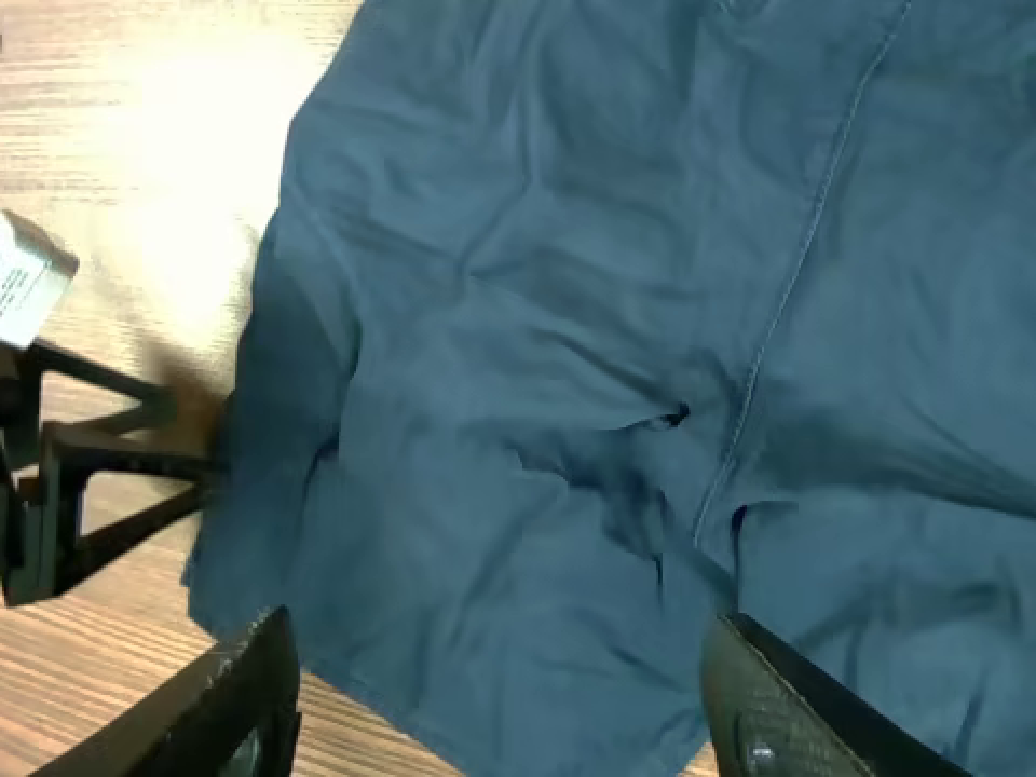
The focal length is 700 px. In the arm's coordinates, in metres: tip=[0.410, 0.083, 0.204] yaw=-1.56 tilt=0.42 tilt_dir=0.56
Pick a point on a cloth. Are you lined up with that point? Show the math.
Cloth: at (730, 333)
Spot straight below the gripper: (633, 433)
Offset right in the picture ≈ 0.039 m
Offset up in the picture ≈ 0.044 m
Picture right, in the arm's axes = (cos(yaw), sin(yaw)) = (cos(-1.56), sin(-1.56)) = (0.011, -1.000)
Picture up, in the arm's axes = (-sin(yaw), cos(yaw)) = (1.000, 0.011)
Move = offset right × picture right + offset up × picture up = 0.039 × (0.011, -1.000) + 0.044 × (1.000, 0.011) = (0.044, -0.039) m
New position = tip + move = (0.410, 0.083) + (0.044, -0.039) = (0.454, 0.044) m
Distance to move = √(0.044² + (-0.039)²) = 0.059 m
Lined up (within 0.02 m)? 0.059 ≥ 0.02, so no
